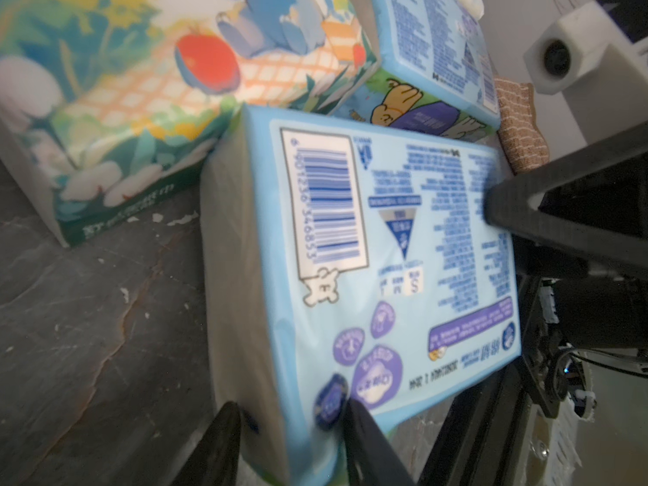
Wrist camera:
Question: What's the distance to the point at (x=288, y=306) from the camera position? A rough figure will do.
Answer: Approx. 78mm

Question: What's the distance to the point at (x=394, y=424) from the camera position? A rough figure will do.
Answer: Approx. 98mm

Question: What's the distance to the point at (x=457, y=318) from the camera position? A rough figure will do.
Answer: Approx. 120mm

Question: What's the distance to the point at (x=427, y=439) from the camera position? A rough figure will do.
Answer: Approx. 177mm

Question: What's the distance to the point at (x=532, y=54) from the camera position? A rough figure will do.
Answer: Approx. 195mm

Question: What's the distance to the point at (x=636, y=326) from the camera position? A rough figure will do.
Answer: Approx. 263mm

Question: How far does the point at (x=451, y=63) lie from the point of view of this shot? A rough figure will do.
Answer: Approx. 186mm

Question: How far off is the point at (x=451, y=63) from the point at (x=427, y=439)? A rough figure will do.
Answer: Approx. 211mm

